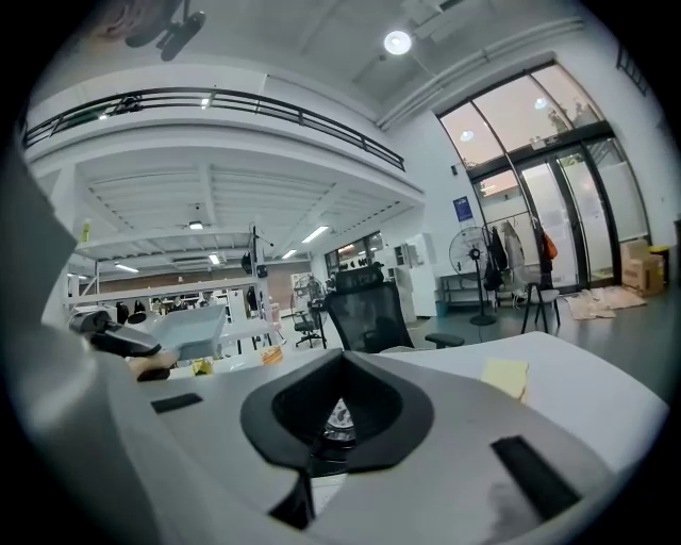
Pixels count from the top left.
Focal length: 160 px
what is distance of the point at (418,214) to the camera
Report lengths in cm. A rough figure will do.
about 337 cm

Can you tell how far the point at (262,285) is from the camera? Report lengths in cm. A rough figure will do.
about 122 cm

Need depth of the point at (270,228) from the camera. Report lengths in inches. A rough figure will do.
about 153 in

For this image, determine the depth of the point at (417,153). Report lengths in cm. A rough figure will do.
about 312 cm

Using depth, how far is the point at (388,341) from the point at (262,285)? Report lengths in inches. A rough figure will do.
about 41 in

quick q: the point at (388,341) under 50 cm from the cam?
no

